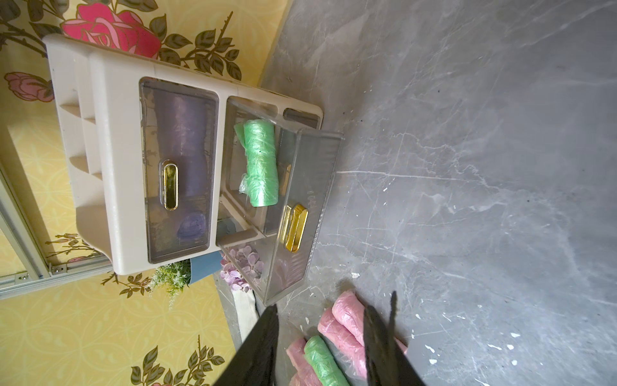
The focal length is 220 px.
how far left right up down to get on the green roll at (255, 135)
76 mm left / 28 mm up.

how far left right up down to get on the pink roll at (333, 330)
25 mm right / 230 mm down.

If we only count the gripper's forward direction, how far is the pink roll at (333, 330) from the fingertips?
146 mm.

